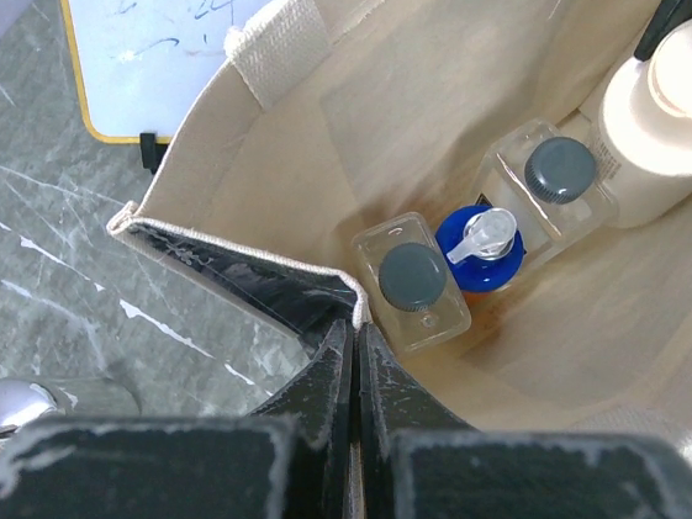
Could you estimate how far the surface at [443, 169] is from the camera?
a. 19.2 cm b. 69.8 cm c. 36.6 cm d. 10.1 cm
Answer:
c.
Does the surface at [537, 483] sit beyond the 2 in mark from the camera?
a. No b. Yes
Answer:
a.
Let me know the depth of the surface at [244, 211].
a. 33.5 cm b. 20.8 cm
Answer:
b.
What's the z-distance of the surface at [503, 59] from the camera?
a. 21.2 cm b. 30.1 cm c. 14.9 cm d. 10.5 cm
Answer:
b.
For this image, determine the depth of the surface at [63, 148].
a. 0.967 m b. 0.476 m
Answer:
b.
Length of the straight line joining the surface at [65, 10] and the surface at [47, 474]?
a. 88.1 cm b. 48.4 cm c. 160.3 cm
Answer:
b.
